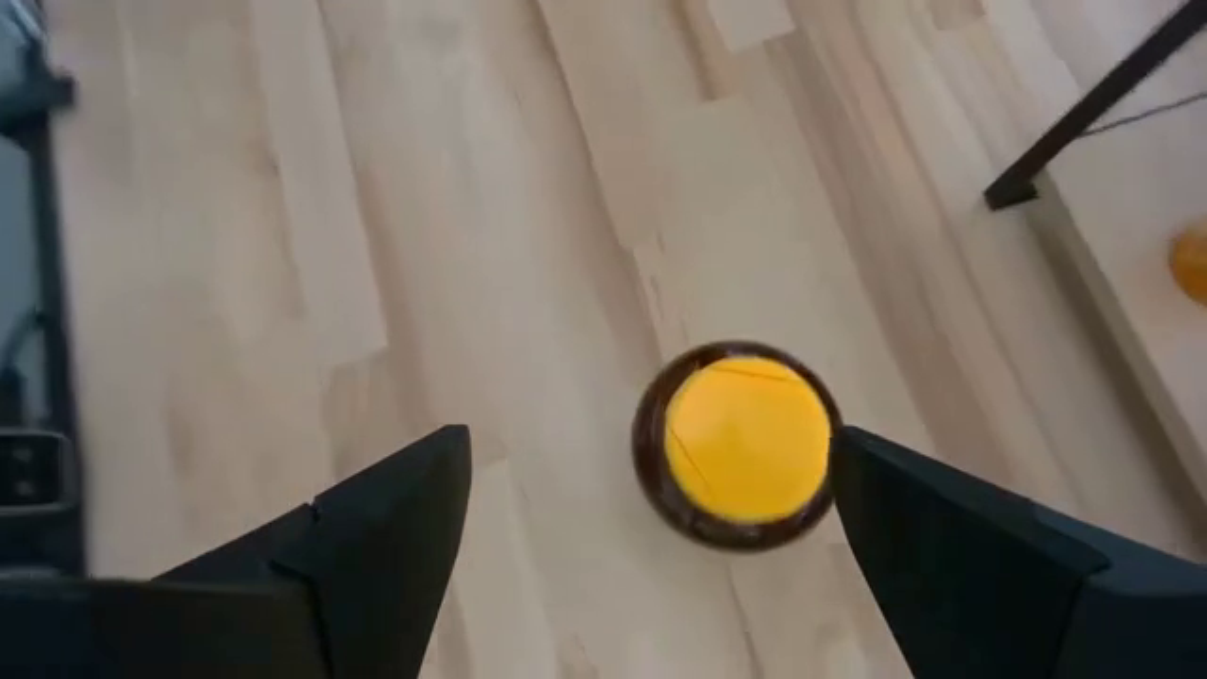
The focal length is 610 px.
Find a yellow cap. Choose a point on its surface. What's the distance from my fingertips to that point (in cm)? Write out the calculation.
Where the fingertips would meet: at (656, 448), depth ≈ 10.9 cm
Yellow cap: at (747, 417), depth ≈ 17.2 cm
Forward = object depth − fingertip depth = 17.2 − 10.9 = 6.3 cm
Right of the fingertips ≈ 3.2 cm
Down from the fingertips ≈ 0.2 cm
Total distance = √(forward² + right² + down²) = √(6.3² + 3.2² + 0.2²) = 7.1 cm
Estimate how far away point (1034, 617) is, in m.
0.063
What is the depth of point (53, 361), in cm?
36.7
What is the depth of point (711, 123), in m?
0.342
